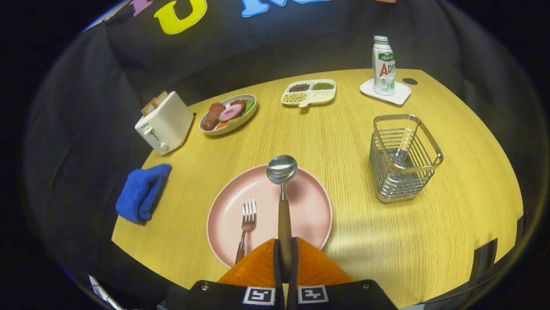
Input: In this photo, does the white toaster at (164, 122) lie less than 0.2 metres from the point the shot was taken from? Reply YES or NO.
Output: NO
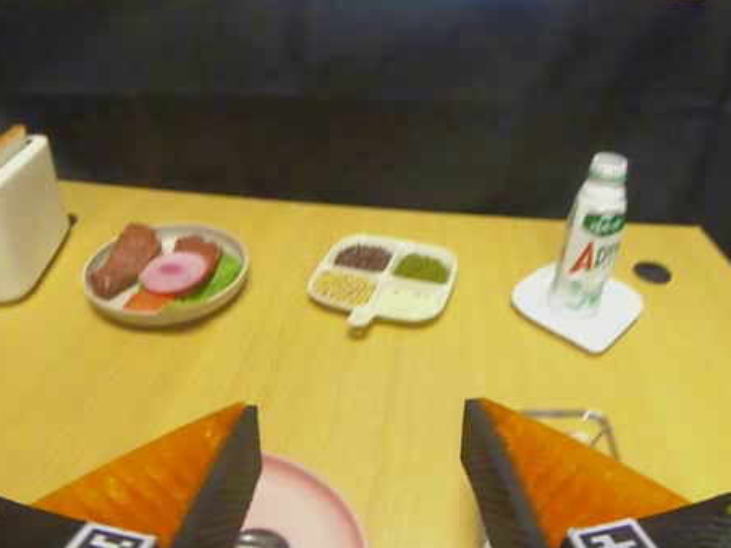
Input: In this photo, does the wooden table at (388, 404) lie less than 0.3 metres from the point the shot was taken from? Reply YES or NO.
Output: NO
